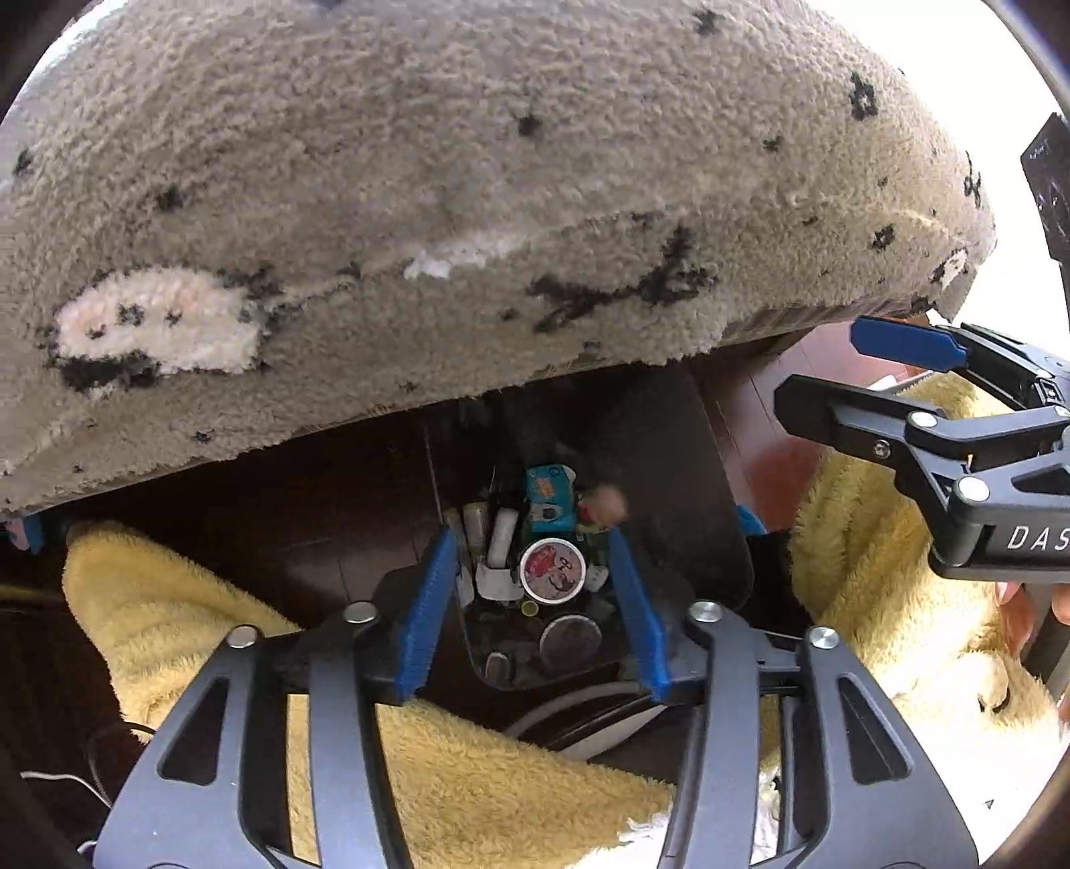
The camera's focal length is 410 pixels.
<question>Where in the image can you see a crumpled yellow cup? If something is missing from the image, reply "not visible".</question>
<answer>not visible</answer>
